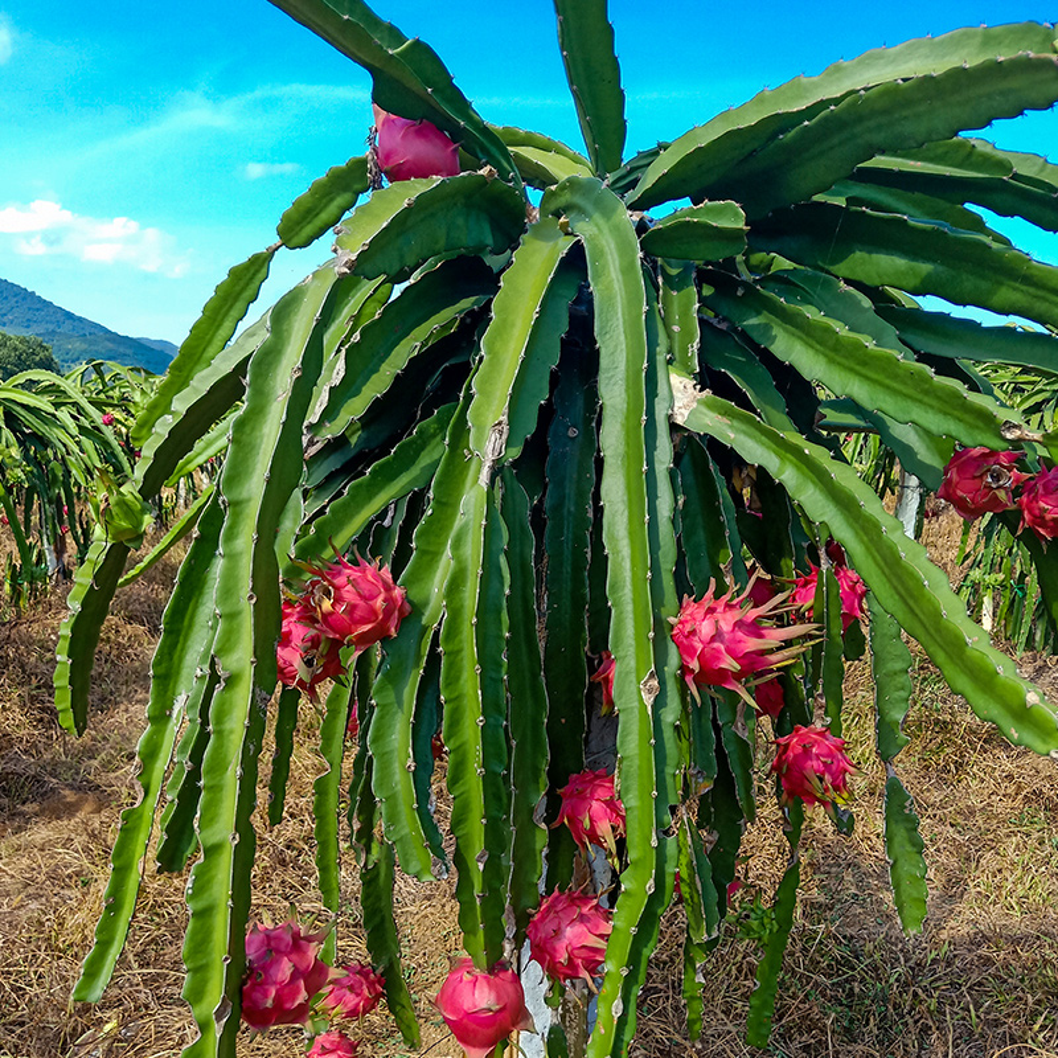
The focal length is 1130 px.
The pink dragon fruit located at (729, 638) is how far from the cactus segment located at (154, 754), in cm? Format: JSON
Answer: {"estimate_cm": 63.9}
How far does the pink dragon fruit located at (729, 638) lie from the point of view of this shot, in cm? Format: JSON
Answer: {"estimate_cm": 114.2}
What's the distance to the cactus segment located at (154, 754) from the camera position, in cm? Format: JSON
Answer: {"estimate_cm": 124.5}
